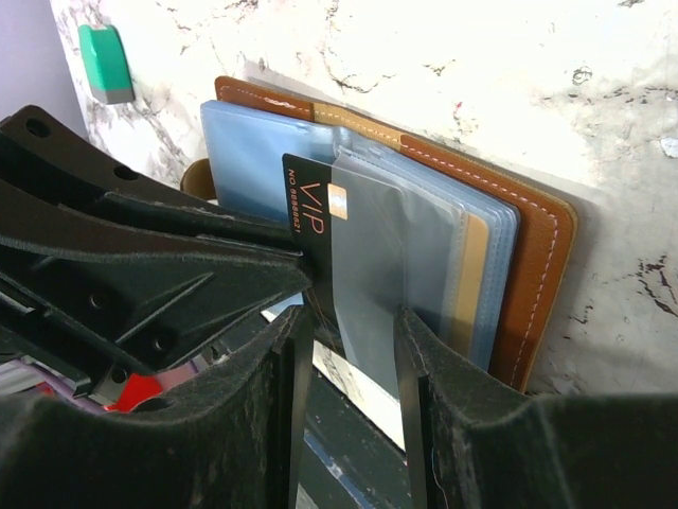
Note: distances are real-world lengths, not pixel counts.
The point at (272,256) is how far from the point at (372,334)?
Roughly 4.6 centimetres.

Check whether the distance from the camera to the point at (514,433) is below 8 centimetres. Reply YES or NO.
YES.

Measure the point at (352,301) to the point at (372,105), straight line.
Around 6.8 centimetres, point to point.

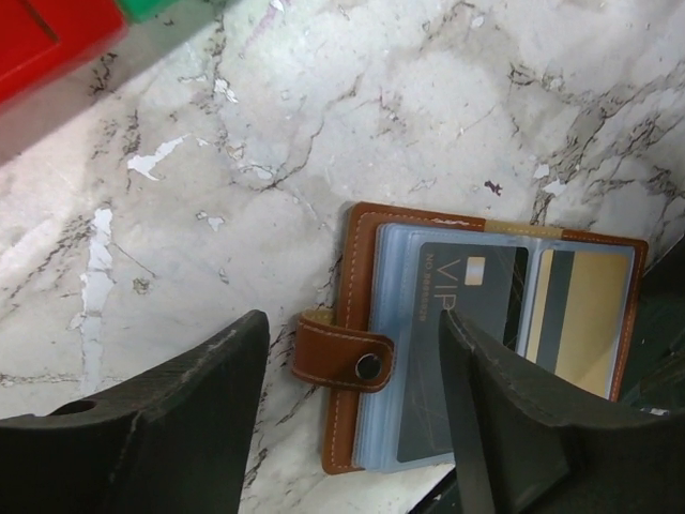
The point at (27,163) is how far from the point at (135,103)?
Roughly 3.5 centimetres.

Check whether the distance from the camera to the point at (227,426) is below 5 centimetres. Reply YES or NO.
NO.

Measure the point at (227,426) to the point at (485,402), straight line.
Around 5.7 centimetres, point to point.

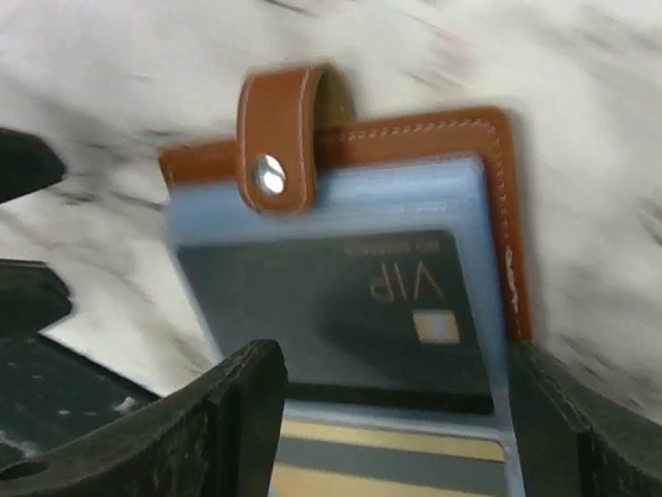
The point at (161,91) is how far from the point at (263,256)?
Roughly 6.1 centimetres.

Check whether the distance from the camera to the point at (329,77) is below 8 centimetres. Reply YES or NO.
NO.

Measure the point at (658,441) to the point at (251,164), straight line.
Around 11.1 centimetres, point to point.

